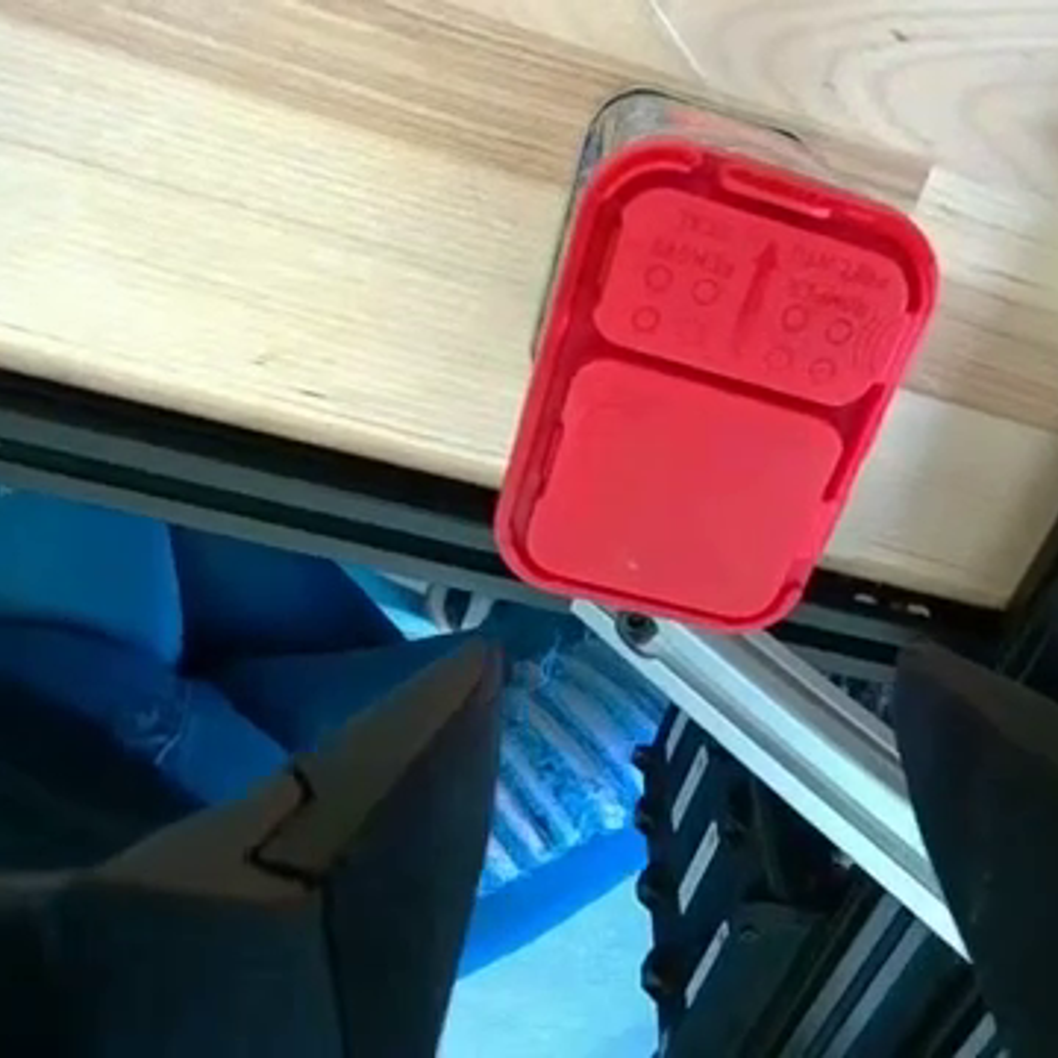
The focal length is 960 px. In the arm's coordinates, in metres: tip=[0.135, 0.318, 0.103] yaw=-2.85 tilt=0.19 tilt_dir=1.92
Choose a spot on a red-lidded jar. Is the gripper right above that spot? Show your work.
Red-lidded jar: pixel (709, 395)
Going straight down, the gripper lands at: (690, 533)
Offset right in the image ≈ 0.002 m
Offset up in the image ≈ 0.021 m
Image right, in the arm's axes = (cos(yaw), sin(yaw)) = (cos(-2.85), sin(-2.85)) = (-0.958, -0.287)
Image up, in the arm's axes = (-sin(yaw), cos(yaw)) = (0.287, -0.958)
Move = offset right × image right + offset up × image up = 0.002 × (-0.958, -0.287) + 0.021 × (0.287, -0.958) = (0.004, -0.021) m
Goal = tip + move = (0.135, 0.318) + (0.004, -0.021) = (0.139, 0.297) m
Distance to move = √(0.004² + (-0.021)²) = 0.021 m
Lined up (within 0.02 m)? 0.021 ≥ 0.02, so no
